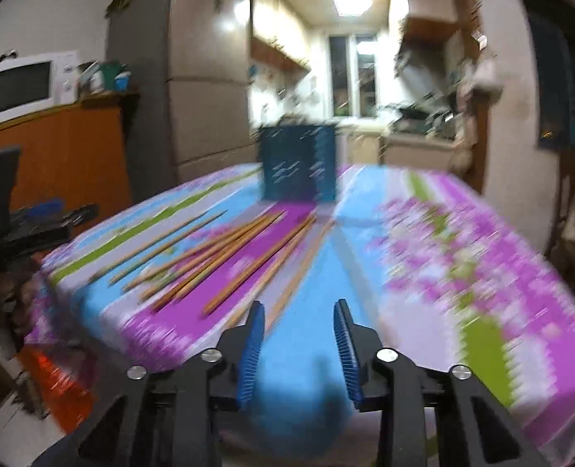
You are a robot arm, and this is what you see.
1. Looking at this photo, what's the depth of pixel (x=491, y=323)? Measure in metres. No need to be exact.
The depth is 0.14 m.
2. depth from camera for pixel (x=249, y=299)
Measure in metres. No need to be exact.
Depth: 0.21 m.
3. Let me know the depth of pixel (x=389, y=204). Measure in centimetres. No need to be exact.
I'd say 40 cm.
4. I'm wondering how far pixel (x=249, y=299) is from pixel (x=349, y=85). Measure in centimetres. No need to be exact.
My estimate is 365 cm.
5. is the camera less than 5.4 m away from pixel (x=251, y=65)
Yep.
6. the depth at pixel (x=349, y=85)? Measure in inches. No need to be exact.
120 in, roughly.
